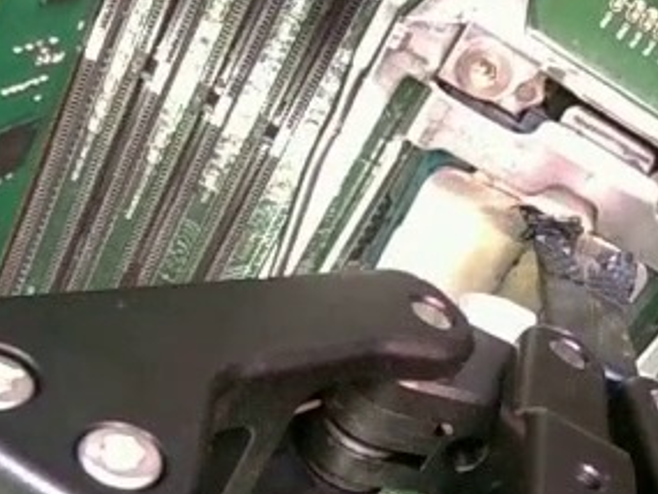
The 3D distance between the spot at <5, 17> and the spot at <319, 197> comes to six centimetres.
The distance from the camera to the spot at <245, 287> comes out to ten centimetres.
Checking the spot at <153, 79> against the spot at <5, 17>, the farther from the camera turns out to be the spot at <153, 79>.
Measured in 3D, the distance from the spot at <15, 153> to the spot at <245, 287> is six centimetres.
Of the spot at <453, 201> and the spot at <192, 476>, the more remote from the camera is the spot at <453, 201>.
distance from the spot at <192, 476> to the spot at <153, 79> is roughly nine centimetres
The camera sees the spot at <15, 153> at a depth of fifteen centimetres.
